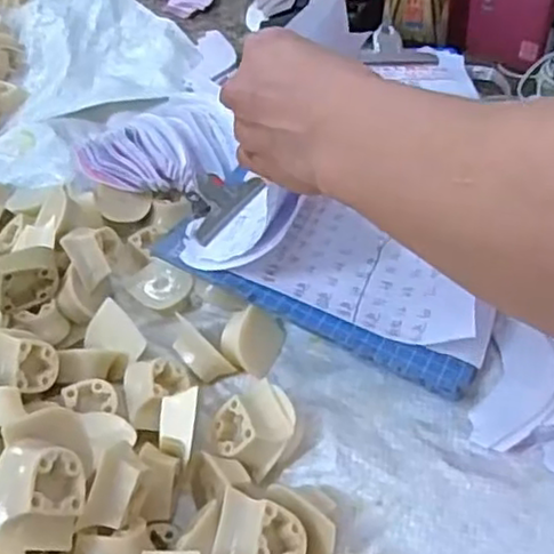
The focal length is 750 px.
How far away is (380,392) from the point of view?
49.1 centimetres

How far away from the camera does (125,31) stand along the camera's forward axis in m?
0.84

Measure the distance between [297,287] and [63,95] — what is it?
0.37 m

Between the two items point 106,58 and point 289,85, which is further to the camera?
point 106,58

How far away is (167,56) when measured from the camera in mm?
788

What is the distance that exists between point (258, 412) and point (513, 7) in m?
0.50

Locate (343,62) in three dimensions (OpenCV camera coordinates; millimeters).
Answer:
(29, -94, 325)

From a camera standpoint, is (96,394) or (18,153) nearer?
(96,394)

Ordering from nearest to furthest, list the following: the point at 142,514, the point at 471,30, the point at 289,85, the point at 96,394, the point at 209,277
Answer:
the point at 289,85 → the point at 142,514 → the point at 96,394 → the point at 209,277 → the point at 471,30

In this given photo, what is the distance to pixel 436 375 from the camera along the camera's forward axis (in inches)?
18.78

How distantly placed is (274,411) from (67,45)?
53.4 cm

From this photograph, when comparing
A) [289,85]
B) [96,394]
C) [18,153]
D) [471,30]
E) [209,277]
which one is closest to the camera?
[289,85]

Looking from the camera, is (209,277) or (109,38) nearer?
(209,277)

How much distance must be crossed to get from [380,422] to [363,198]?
0.747 ft

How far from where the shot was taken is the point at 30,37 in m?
0.81

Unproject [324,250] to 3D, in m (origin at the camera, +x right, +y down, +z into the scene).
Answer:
(0.034, -0.019, 0.540)

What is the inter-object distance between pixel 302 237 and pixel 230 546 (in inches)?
9.43

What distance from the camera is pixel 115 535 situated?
1.224 feet

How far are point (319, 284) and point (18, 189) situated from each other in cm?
26.8

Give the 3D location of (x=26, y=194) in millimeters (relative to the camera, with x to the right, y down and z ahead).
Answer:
(-206, -67, 605)

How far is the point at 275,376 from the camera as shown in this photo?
19.53 inches

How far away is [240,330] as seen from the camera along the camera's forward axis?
0.49 m

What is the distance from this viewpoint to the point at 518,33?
73.6cm
